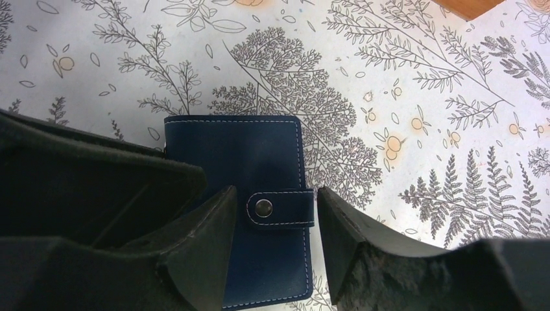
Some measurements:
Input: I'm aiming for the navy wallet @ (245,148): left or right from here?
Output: I'm going with left.
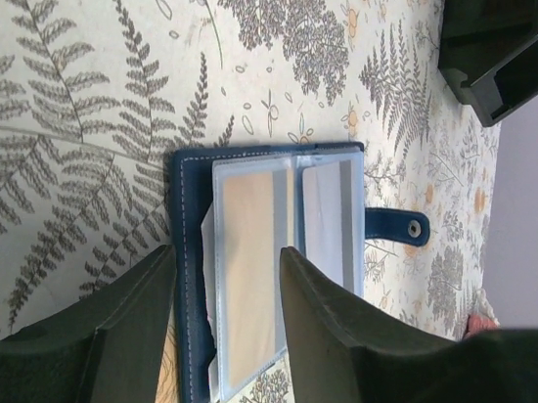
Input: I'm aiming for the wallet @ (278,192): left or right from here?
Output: I'm going with right.
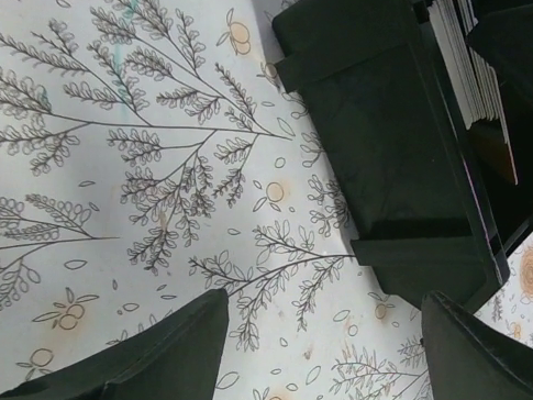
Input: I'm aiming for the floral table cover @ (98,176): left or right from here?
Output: I'm going with left.
